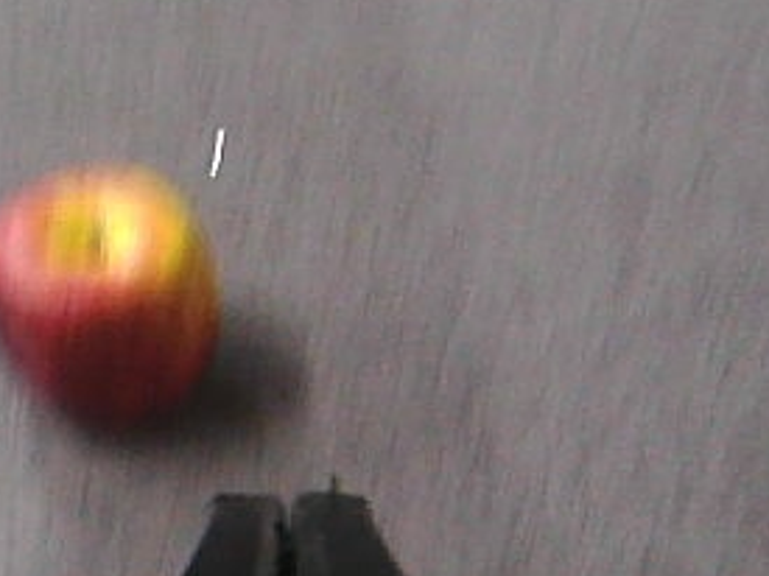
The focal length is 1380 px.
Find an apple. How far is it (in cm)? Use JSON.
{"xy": [99, 292], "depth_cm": 39.6}
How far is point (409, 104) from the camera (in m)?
0.559
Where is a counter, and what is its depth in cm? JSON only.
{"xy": [599, 43], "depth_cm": 59.9}
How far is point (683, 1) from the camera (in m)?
0.632
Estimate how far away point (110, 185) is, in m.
0.419
